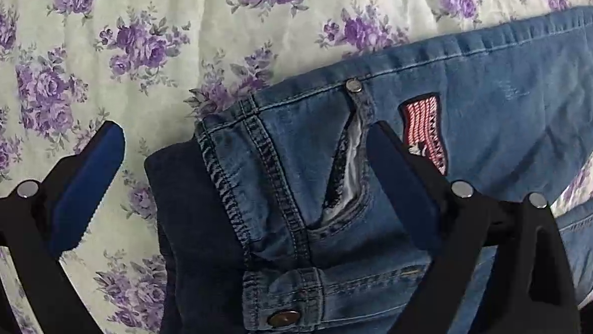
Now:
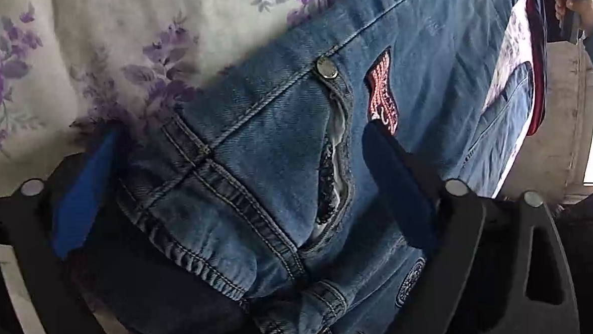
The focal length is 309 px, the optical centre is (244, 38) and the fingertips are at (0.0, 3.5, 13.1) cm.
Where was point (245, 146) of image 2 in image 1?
[281, 117]
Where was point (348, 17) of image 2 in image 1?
[387, 58]
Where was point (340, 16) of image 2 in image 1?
[380, 56]
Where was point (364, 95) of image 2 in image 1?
[396, 122]
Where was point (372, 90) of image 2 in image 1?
[406, 122]
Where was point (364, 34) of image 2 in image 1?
[400, 73]
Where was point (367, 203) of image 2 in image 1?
[388, 227]
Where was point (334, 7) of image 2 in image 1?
[379, 52]
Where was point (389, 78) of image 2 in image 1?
[439, 124]
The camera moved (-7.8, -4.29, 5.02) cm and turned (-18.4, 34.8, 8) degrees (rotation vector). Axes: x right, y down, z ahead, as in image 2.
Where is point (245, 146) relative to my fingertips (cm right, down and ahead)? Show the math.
In image 1: (281, 117)
Lens distortion: small
Without the rotation = (281, 117) rotated by (18.4, -34.8, -8) degrees = (85, 24)
Parallax in x = 85 - 245 = -160 px
Pixels from centre = 85 - 244 = -159 px
Depth = (focal length · move right - pixels from centre · move ahead) / parallax = (309 · (-7.8) - (-159) · 5.02) / (-160) = (-2410.2 - (-798.18)) / (-160) = -1612.02 / (-160) = 10.1 cm
Right of the camera = (x - centre x) · depth / focal length = (245 - 244) · 10.1 / 309 = 0.0 cm
Down from the camera = (y - centre y) · depth / focal length = (146 - 38) · 10.1 / 309 = 3.5 cm
From the fingertips = (right, down, depth) - fingertips = (0.0, 3.5, 10.1) - (0.0, 3.5, 13.1) = (0.0, 0.0, -3.0) cm
Between the fingers? maybe
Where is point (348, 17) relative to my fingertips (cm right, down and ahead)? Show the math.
In image 1: (387, 58)
Lens distortion: small
Without the rotation = (387, 58) rotated by (18.4, -34.8, -8) degrees = (184, -50)
Parallax in x = 184 - 348 = -164 px
Pixels from centre = 184 - 244 = -60 px
Depth = (focal length · move right - pixels from centre · move ahead) / parallax = (309 · (-7.8) - (-60) · 5.02) / (-164) = (-2410.2 - (-301.2)) / (-164) = -2109 / (-164) = 12.9 cm
Right of the camera ≈ 4.5 cm
Down from the camera ≈ -0.9 cm
From the fingertips = (right, down, depth) - fingertips = (4.5, -0.9, 12.9) - (0.0, 3.5, 13.1) = (4.5, -4.4, -0.2) cm
Between the fingers? no
